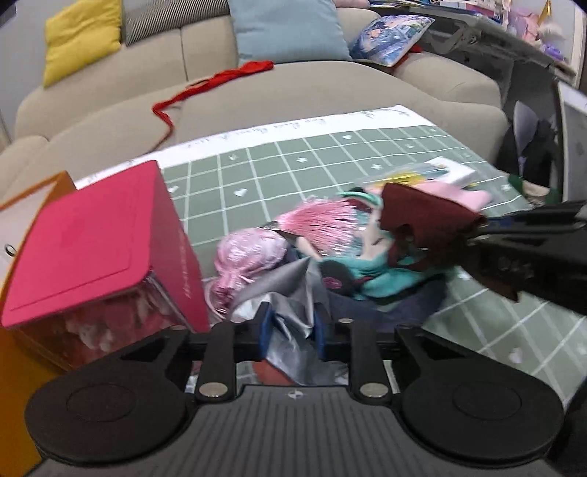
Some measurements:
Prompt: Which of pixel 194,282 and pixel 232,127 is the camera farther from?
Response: That would be pixel 232,127.

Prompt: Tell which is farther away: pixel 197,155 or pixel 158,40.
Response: Pixel 158,40 is the farther one.

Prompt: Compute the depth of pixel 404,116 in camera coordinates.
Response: The depth is 0.485 m.

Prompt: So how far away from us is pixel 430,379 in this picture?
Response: 0.058 m from the camera.

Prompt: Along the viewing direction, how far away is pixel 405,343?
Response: Depth: 0.079 m.

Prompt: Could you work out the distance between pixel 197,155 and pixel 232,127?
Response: About 0.128 m.

